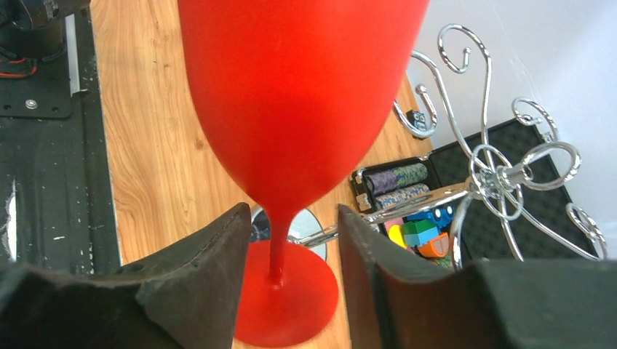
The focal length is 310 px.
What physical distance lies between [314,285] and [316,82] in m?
0.126

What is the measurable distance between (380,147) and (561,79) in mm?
356

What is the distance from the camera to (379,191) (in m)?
0.569

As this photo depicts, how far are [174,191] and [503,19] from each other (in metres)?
0.731

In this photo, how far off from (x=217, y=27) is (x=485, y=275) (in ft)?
0.249

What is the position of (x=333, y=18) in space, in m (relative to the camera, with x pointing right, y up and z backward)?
(0.007, 0.037, -0.074)

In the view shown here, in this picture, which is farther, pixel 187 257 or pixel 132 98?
pixel 132 98

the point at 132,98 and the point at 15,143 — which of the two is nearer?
the point at 15,143

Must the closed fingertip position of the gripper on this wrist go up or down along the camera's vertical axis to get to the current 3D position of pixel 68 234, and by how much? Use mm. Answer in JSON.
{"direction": "down", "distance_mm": 49}

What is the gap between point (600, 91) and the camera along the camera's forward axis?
0.545 metres

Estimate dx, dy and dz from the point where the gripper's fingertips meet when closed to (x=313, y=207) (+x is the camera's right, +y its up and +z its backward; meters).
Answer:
(0.020, -0.041, -0.377)

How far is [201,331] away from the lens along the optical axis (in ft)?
0.265

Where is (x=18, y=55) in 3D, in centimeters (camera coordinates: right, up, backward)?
(-32.2, 13.2, -34.8)

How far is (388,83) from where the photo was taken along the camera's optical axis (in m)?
0.093

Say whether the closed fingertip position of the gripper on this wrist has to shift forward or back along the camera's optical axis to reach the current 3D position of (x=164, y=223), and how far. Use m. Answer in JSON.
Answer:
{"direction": "forward", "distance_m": 0.241}

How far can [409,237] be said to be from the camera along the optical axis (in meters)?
0.563

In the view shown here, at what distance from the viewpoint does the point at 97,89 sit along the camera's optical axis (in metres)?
0.399

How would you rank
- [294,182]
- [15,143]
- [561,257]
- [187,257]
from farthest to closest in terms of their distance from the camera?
[561,257]
[15,143]
[294,182]
[187,257]

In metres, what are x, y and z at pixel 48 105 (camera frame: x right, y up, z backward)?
(-0.297, 0.078, -0.357)

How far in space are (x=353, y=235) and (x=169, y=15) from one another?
53.0cm

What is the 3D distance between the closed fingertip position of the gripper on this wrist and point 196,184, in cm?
31.4

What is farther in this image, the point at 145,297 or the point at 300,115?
the point at 300,115

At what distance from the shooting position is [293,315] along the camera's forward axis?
157 millimetres

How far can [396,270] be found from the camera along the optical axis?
71 mm

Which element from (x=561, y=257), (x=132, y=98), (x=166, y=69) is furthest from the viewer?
(x=561, y=257)

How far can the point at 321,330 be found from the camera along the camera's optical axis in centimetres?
15.5

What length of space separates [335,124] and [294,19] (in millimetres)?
31
